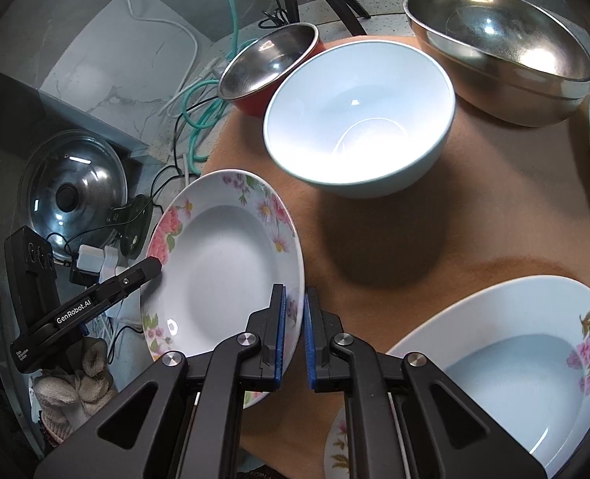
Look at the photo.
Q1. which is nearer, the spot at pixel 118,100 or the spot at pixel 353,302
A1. The spot at pixel 353,302.

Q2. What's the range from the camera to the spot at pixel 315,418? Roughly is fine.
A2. 0.14 m.

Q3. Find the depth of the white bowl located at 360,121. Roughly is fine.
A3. 0.14 m.

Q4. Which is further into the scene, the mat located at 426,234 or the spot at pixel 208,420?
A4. The mat located at 426,234.

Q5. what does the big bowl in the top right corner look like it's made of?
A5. it looks like it's made of shiny metal, probably stainless steel.

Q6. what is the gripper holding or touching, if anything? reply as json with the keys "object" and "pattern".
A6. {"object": "white plate", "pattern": "pink flowers with green leaves"}

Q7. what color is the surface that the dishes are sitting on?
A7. brown

